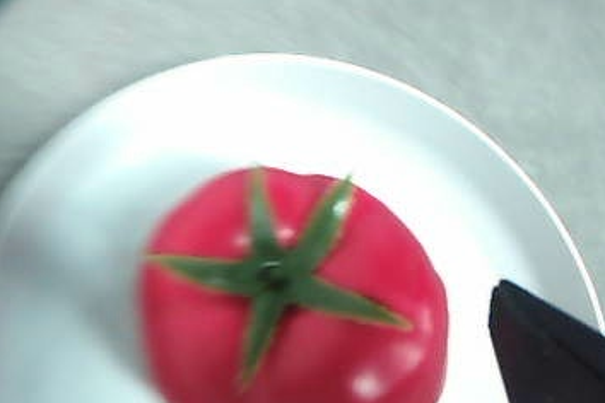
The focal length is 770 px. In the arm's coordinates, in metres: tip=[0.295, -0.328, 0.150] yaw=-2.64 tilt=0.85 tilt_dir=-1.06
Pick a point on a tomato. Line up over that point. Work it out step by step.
Tomato: at (291, 318)
Going straight down, the gripper lands at: (235, 375)
Offset right in the picture: about 0.013 m
Offset up in the picture: about 0.013 m
Picture right, in the arm's axes = (cos(yaw), sin(yaw)) = (cos(-2.64), sin(-2.64)) = (-0.877, -0.481)
Picture up, in the arm's axes = (-sin(yaw), cos(yaw)) = (0.481, -0.877)
Move = offset right * picture right + offset up * picture up = 0.013 * (-0.877, -0.481) + 0.013 * (0.481, -0.877) = (-0.005, -0.018) m
Target = tip + move = (0.295, -0.328) + (-0.005, -0.018) = (0.290, -0.346) m
Length of the move = sqrt((-0.005)^2 + (-0.018)^2) = 0.019 m
Already lined up (within 0.02 m)? 0.019 < 0.02, so yes
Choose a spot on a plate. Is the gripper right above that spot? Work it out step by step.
Plate: at (79, 207)
Going straight down, the gripper lands at: (235, 375)
Offset right in the picture: about -0.050 m
Offset up in the picture: about 0.061 m
Picture right, in the arm's axes = (cos(yaw), sin(yaw)) = (cos(-2.64), sin(-2.64)) = (-0.877, -0.481)
Picture up, in the arm's axes = (-sin(yaw), cos(yaw)) = (0.481, -0.877)
Move = offset right * picture right + offset up * picture up = -0.050 * (-0.877, -0.481) + 0.061 * (0.481, -0.877) = (0.073, -0.029) m
Target = tip + move = (0.295, -0.328) + (0.073, -0.029) = (0.368, -0.357) m
Length of the move = sqrt(0.073^2 + (-0.029)^2) = 0.079 m
Lined up (within 0.02 m)? 0.079 >= 0.02, so no
